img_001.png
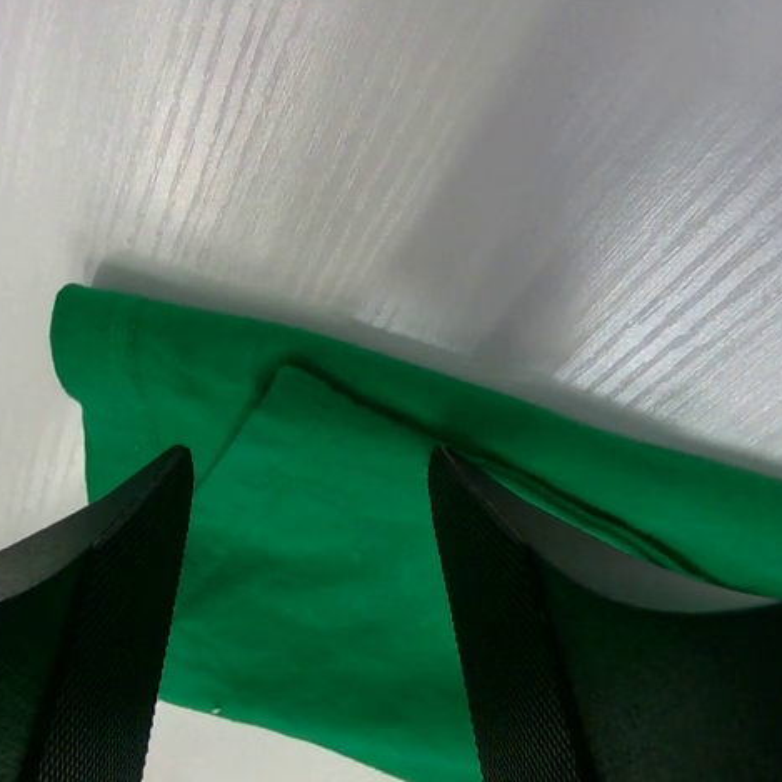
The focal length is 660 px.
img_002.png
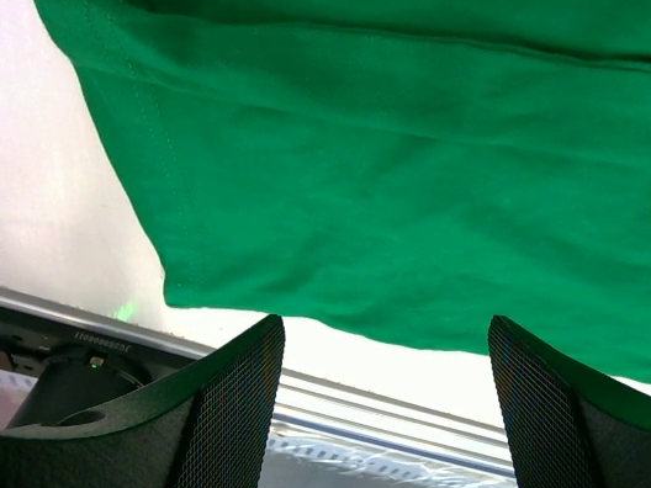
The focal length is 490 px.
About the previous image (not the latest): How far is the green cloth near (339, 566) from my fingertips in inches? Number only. 2.2
